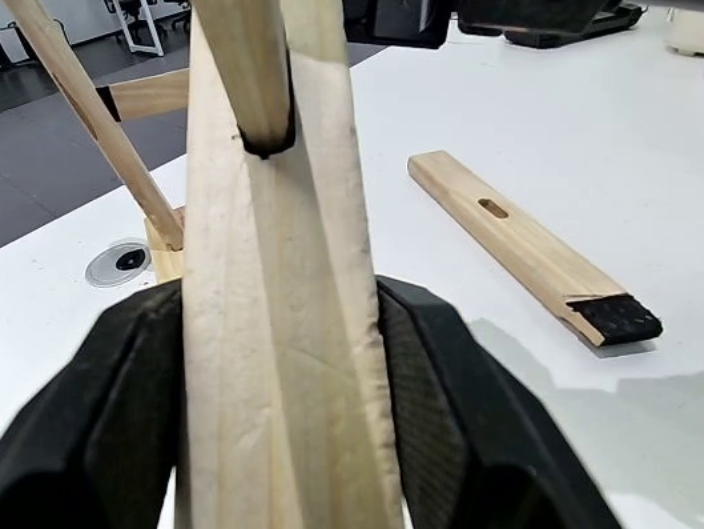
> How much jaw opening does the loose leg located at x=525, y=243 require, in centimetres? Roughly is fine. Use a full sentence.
The span of the loose leg located at x=525, y=243 from edge to edge is 4 cm.
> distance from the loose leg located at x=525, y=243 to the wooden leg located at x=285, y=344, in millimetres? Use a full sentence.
The direct distance between the loose leg located at x=525, y=243 and the wooden leg located at x=285, y=344 works out to 274 mm.
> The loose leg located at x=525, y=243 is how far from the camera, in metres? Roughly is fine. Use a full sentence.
The range from the camera to the loose leg located at x=525, y=243 is 0.29 m.
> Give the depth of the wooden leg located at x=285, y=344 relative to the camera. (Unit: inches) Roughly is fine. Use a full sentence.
In this image, the depth of the wooden leg located at x=285, y=344 is roughly 3 in.
